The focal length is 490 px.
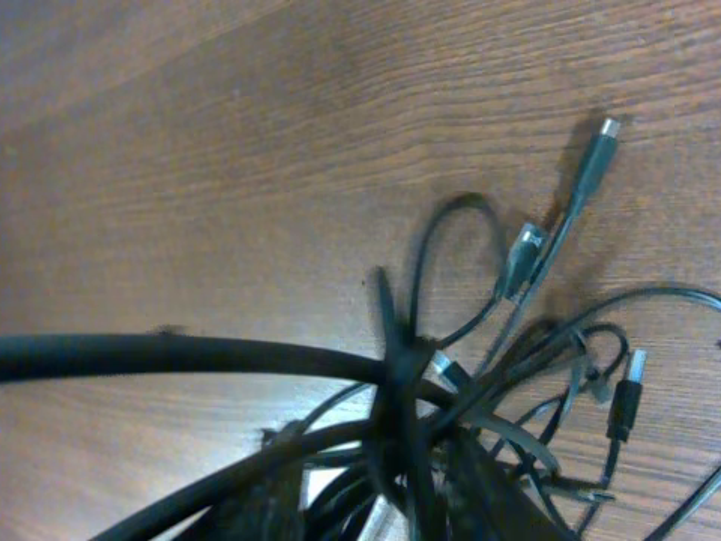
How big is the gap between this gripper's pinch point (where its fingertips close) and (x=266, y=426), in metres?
0.278

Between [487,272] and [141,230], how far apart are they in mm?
278

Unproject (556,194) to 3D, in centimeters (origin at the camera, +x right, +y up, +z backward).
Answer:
(8.7, 3.4, -21.2)

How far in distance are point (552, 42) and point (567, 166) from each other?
0.052 metres

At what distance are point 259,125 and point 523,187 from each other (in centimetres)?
16.5

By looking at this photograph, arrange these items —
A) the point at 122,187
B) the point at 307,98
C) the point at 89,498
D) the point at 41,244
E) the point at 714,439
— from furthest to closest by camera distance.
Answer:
the point at 89,498 > the point at 41,244 > the point at 122,187 > the point at 307,98 > the point at 714,439

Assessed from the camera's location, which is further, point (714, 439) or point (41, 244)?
point (41, 244)

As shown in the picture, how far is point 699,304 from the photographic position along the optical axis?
190 mm

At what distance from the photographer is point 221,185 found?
327 millimetres

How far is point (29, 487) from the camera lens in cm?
63.4

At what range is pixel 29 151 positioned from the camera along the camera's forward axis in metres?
0.457

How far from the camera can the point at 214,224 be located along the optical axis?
1.112 ft

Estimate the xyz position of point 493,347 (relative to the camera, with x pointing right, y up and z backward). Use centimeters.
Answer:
(6.7, -3.9, -24.2)

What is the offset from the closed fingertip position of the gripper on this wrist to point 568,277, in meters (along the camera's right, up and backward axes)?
(0.090, 0.032, -0.121)

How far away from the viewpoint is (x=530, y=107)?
211 mm

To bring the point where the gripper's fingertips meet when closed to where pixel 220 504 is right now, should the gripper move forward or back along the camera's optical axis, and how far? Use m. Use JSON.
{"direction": "back", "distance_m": 0.032}

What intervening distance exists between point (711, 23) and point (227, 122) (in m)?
0.255

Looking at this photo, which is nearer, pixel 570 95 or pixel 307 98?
pixel 570 95

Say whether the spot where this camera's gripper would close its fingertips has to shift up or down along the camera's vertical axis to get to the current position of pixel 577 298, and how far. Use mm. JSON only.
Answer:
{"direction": "up", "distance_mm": 22}

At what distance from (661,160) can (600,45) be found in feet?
0.171

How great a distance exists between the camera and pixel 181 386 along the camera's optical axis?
401 millimetres

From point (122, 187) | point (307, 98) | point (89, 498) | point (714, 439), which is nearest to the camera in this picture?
point (714, 439)

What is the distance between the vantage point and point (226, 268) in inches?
13.44

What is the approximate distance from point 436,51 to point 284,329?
0.190m

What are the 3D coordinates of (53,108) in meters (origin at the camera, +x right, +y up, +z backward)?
(-0.260, 0.137, -0.421)

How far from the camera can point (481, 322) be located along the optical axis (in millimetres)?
244

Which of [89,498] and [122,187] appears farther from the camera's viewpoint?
[89,498]
